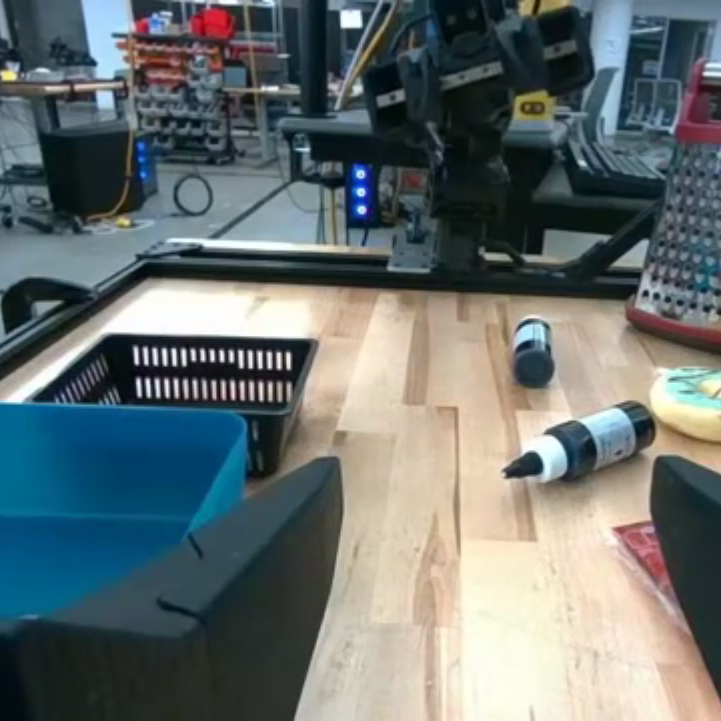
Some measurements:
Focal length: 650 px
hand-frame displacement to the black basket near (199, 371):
left 18.8 centimetres / down 10.8 centimetres / forward 34.4 centimetres
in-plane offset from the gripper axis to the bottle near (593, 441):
right 8.4 centimetres / down 12.8 centimetres
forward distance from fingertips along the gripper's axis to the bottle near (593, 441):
27.2 centimetres
